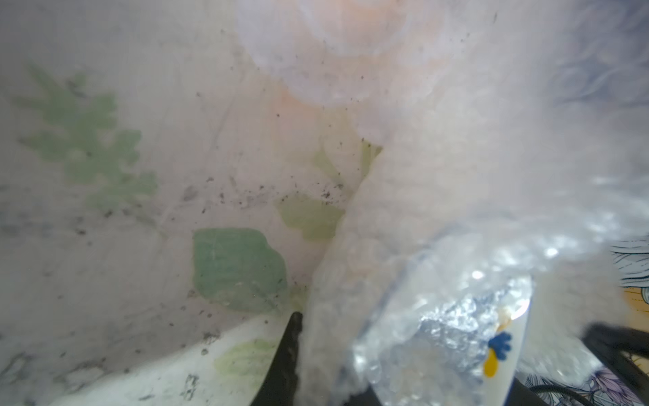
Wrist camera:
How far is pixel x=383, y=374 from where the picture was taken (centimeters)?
9.2 cm
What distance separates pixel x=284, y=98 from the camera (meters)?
0.076 m
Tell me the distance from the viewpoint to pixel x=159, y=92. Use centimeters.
5.9 cm
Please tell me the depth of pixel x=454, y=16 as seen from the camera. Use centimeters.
10.4 cm
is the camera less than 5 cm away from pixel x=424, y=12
no
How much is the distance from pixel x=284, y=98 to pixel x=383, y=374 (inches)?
4.1 in
